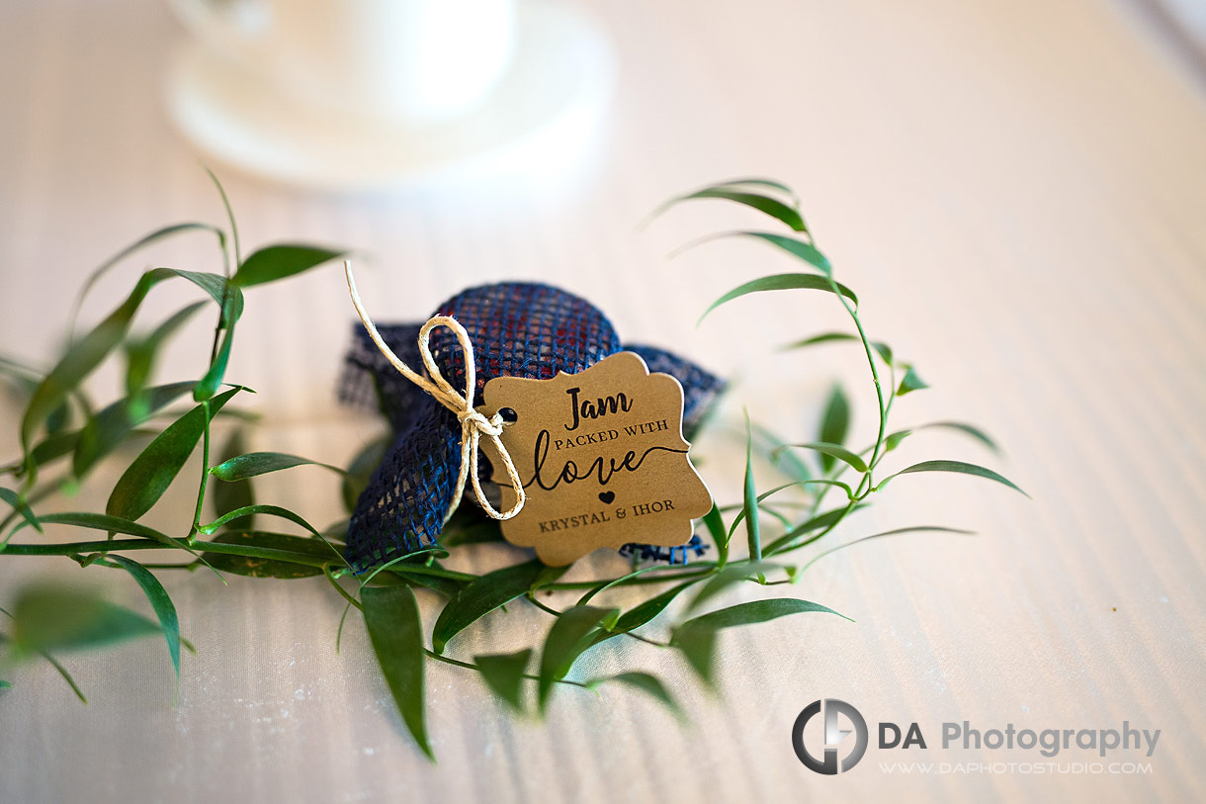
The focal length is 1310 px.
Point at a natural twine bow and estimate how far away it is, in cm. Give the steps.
Pixel: (453, 402)
Edges: (349, 260), (517, 510)
Size in pixels = √((517 - 349)² + (510 - 260)²) = 301 px
Real size ≈ 7.4 cm
Distance from the camera = focal length × real size / size in pixels = 1310 × 7.4 / 301 = 32.2 cm
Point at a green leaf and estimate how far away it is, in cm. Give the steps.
Pixel: (86, 357)
Edges: (21, 442), (163, 268)
Size in pixels = √((163 - 21)² + (442 - 268)²) = 225 px
Real size ≈ 4.8 cm
Distance from the camera = focal length × real size / size in pixels = 1310 × 4.8 / 225 = 27.9 cm
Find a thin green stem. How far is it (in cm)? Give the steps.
Pixel: (203, 472)
Edges: (191, 541), (209, 401)
Size in pixels = √((209 - 191)² + (541 - 401)²) = 141 px
Real size ≈ 3.4 cm
Distance from the camera = focal length × real size / size in pixels = 1310 × 3.4 / 141 = 31.6 cm
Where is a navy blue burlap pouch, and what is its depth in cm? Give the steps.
Pixel: (437, 431)
Edges: (350, 525), (614, 329)
Size in pixels = √((614 - 350)² + (525 - 329)²) = 329 px
Real size ≈ 8.5 cm
Distance from the camera = focal length × real size / size in pixels = 1310 × 8.5 / 329 = 33.8 cm
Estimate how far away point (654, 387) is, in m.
0.321
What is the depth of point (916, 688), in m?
0.345
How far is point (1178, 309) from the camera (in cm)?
45.5
